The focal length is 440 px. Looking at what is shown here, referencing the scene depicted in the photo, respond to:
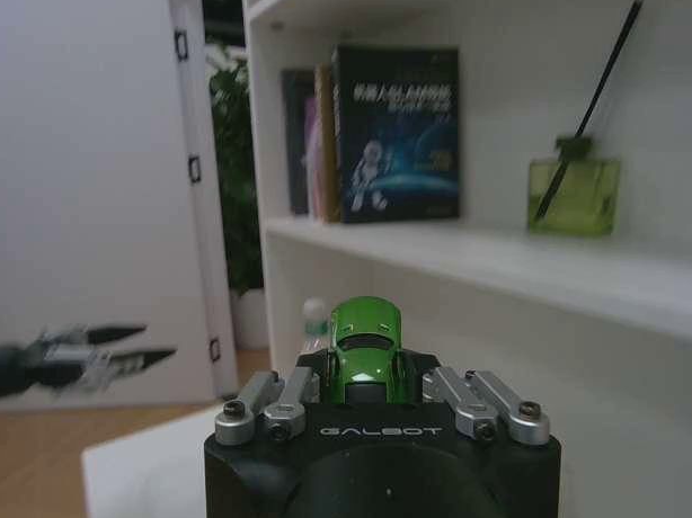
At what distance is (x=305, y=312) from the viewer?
73.2 centimetres

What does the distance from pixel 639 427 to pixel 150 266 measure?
77.91 inches

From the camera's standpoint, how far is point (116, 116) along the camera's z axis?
1854mm

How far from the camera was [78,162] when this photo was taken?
187.3cm

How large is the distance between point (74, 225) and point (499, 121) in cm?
194.1

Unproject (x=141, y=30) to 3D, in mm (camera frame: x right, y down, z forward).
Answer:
(-839, -938, 1797)

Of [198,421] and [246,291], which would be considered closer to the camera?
[198,421]

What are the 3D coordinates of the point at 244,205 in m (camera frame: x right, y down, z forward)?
(-0.562, -0.295, 2.434)

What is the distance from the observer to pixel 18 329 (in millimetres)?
2017

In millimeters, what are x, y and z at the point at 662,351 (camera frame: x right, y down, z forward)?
(349, 103, 481)

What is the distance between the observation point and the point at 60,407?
2065 millimetres

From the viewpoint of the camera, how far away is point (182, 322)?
212.1cm

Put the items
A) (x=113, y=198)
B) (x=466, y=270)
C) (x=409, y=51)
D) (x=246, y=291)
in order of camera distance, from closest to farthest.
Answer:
(x=466, y=270) → (x=409, y=51) → (x=113, y=198) → (x=246, y=291)

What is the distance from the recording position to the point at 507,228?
58.1 centimetres

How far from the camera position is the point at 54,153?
1.850 meters

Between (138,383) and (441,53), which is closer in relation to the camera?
(441,53)

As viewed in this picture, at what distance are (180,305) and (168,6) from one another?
1.302m

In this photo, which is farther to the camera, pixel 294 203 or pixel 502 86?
pixel 294 203

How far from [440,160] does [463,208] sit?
8.4cm

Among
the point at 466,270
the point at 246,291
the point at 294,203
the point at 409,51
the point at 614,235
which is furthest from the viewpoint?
the point at 246,291

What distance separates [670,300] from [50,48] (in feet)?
7.276

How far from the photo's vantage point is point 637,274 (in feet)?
1.123

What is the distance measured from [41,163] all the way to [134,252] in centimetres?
52.2
